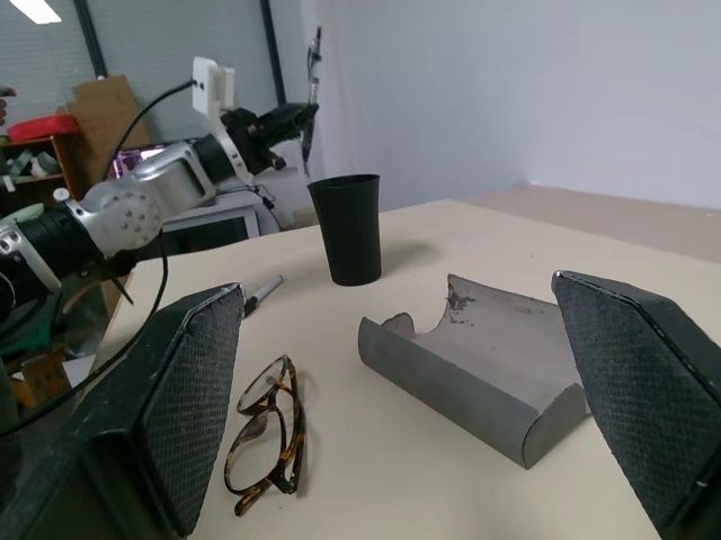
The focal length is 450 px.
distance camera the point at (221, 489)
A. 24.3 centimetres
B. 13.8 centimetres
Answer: A
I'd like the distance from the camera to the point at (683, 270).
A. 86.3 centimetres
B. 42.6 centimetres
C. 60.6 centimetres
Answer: B
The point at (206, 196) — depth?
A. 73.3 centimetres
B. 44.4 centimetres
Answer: B
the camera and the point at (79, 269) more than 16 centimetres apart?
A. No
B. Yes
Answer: B
